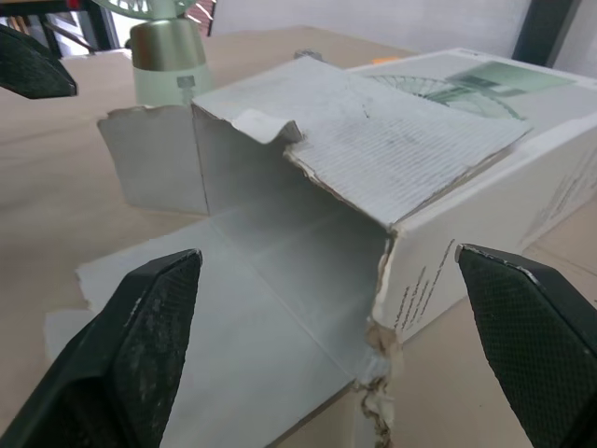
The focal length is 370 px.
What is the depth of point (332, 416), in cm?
15.1
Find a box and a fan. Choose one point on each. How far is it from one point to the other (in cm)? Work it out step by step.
Box: at (272, 303), depth ≈ 19.5 cm
Fan: at (461, 97), depth ≈ 21.1 cm
Offset across the image ≈ 15.9 cm
Depth offset = 21.1 − 19.5 = 1.6 cm
Distance = √(offset across the image² + depth offset²) = √(15.9² + 1.6²) = 16.0 cm
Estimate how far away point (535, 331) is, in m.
0.068
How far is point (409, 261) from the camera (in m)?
0.125
